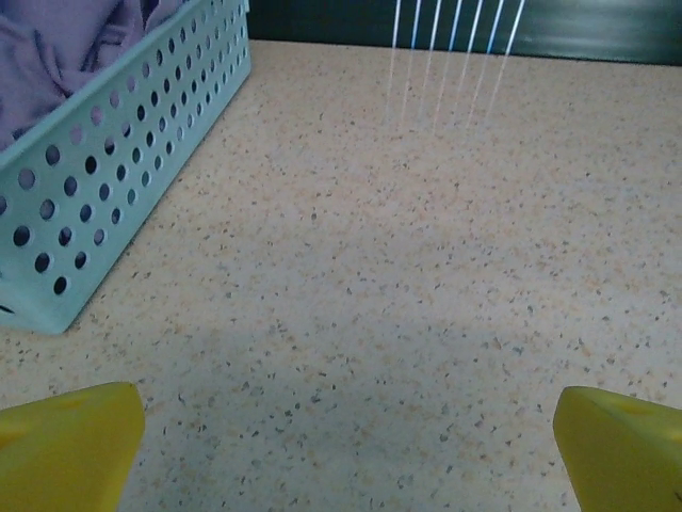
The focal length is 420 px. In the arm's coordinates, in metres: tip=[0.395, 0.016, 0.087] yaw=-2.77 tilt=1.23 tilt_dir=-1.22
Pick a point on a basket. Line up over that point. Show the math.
Basket: pixel (83, 178)
Going straight down, the gripper lands at: (338, 494)
Error right in the picture ≈ -0.114 m
Error up in the picture ≈ 0.107 m
Picture right, in the arm's axes = (cos(yaw), sin(yaw)) = (cos(-2.77), sin(-2.77)) = (-0.932, -0.363)
Picture up, in the arm's axes = (-sin(yaw), cos(yaw)) = (0.363, -0.932)
Move = error right × picture right + error up × picture up = -0.114 × (-0.932, -0.363) + 0.107 × (0.363, -0.932) = (0.145, -0.058) m
Goal = tip + move = (0.395, 0.016) + (0.145, -0.058) = (0.540, -0.042) m
Distance to move = √(0.145² + (-0.058)²) = 0.156 m
Lined up already (within 0.02 m)? 0.156 ≥ 0.02, so no
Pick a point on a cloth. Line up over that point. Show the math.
Cloth: pixel (55, 42)
Going straight down, the gripper lands at: (338, 494)
Error right in the picture ≈ -0.169 m
Error up in the picture ≈ 0.212 m
Picture right, in the arm's axes = (cos(yaw), sin(yaw)) = (cos(-2.77), sin(-2.77)) = (-0.932, -0.363)
Picture up, in the arm's axes = (-sin(yaw), cos(yaw)) = (0.363, -0.932)
Move = error right × picture right + error up × picture up = -0.169 × (-0.932, -0.363) + 0.212 × (0.363, -0.932) = (0.234, -0.136) m
Goal = tip + move = (0.395, 0.016) + (0.234, -0.136) = (0.629, -0.120) m
Distance to move = √(0.234² + (-0.136)²) = 0.271 m
Lined up already (within 0.02 m)? 0.271 ≥ 0.02, so no
